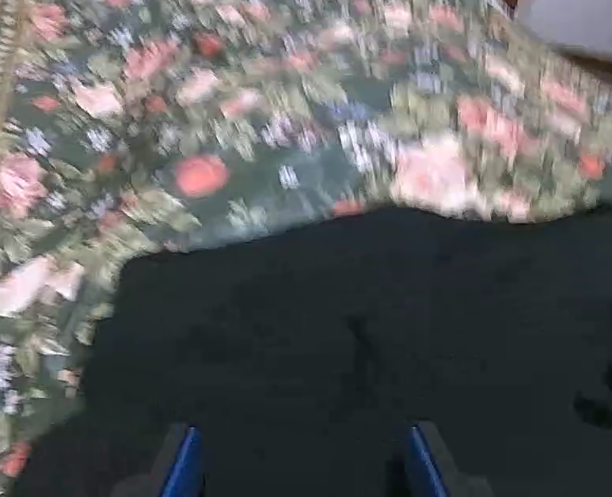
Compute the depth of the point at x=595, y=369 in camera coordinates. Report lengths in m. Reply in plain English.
The depth of the point at x=595, y=369 is 0.156 m.
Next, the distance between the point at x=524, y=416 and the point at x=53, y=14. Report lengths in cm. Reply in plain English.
The 3D distance between the point at x=524, y=416 and the point at x=53, y=14 comes to 60.6 cm.
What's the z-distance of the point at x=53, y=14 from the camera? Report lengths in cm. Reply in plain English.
The point at x=53, y=14 lies at roughly 47.9 cm from the camera.
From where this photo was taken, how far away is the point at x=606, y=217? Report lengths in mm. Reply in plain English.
The depth of the point at x=606, y=217 is 237 mm.
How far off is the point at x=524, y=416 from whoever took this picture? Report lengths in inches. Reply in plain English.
Seen from the camera, the point at x=524, y=416 lies at a depth of 5.8 in.
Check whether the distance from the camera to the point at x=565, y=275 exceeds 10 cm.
yes
